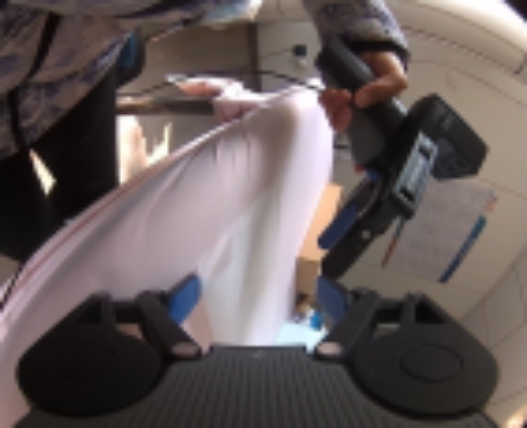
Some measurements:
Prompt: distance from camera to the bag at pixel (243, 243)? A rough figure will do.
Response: The bag at pixel (243, 243) sits about 0.24 m away.

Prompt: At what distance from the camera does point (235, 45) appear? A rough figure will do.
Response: 1.25 m from the camera.

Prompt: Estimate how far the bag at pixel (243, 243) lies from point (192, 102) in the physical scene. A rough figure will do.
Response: ~0.38 m

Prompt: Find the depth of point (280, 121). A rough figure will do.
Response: Point (280, 121) sits about 0.27 m away.

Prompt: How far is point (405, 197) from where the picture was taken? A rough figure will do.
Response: Approximately 0.13 m.

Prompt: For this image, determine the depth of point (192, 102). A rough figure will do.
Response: Around 0.48 m.

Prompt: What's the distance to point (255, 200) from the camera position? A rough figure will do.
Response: Roughly 0.24 m from the viewpoint.

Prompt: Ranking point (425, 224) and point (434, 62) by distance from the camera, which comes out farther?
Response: Probably point (425, 224).

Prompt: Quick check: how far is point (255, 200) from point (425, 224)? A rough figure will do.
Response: ~1.98 m

